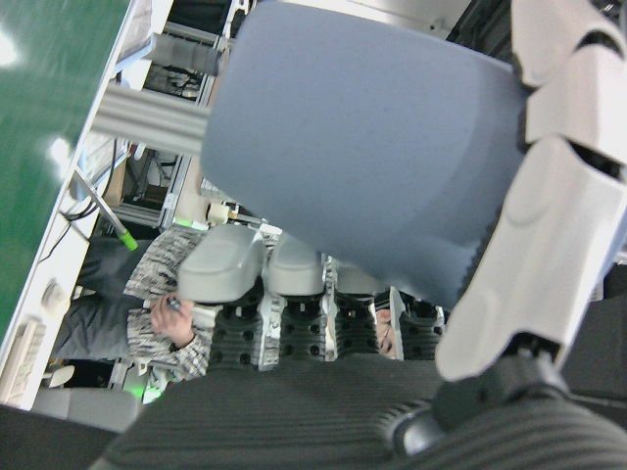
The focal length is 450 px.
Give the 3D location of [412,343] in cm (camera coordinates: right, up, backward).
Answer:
(4.7, -5.0, -21.7)

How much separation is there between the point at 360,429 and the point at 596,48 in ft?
0.465

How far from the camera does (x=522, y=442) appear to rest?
0.095 metres

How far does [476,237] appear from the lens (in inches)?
7.09

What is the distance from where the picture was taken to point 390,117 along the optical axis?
204 millimetres

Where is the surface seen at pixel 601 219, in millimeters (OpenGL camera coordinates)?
(83, 5, -132)

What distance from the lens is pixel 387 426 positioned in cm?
12.3

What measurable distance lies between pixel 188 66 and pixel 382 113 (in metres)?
1.255

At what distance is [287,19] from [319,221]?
0.333 ft

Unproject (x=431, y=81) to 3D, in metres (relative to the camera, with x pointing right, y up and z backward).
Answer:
(0.053, 0.071, -0.207)

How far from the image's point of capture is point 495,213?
0.161m

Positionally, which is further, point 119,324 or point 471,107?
point 119,324

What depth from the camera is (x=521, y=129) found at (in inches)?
7.56

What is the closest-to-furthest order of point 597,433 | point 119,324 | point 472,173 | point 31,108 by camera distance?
point 597,433, point 472,173, point 31,108, point 119,324

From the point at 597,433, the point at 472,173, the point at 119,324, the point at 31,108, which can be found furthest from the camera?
the point at 119,324

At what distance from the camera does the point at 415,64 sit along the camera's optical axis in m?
0.209

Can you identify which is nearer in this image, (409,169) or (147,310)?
(409,169)

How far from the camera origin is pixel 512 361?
0.347ft

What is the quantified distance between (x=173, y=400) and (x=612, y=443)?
0.397 ft

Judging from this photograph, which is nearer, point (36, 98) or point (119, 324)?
point (36, 98)

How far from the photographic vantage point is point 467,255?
20.2cm

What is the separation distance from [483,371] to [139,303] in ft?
4.740

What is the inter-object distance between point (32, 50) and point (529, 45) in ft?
0.878
